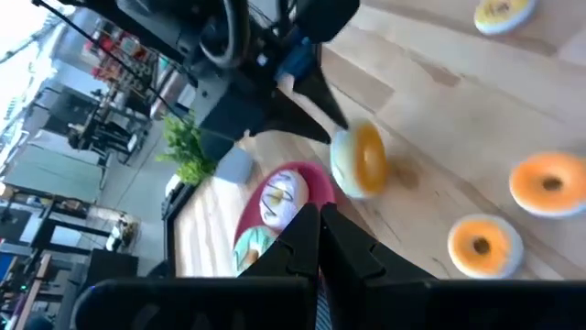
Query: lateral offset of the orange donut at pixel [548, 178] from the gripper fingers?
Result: 171 mm to the right, roughly.
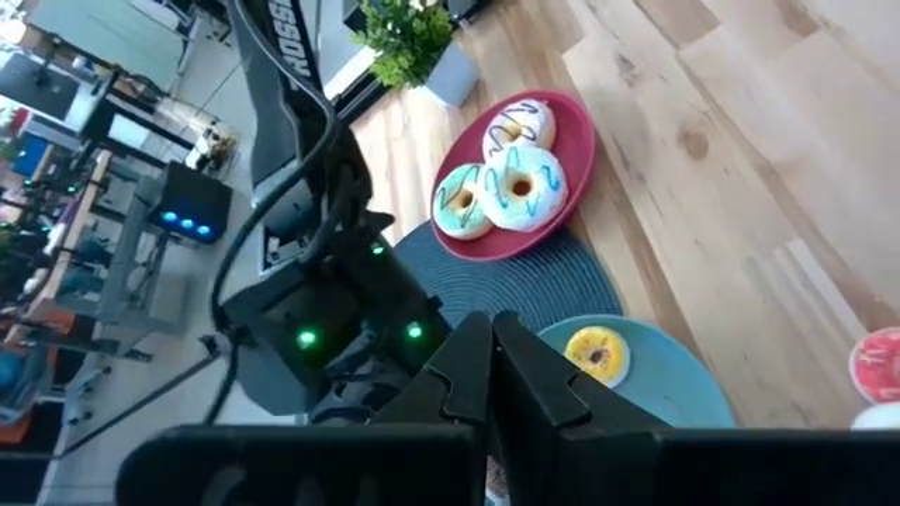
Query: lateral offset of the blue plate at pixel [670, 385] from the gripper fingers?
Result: 142 mm to the right, roughly.
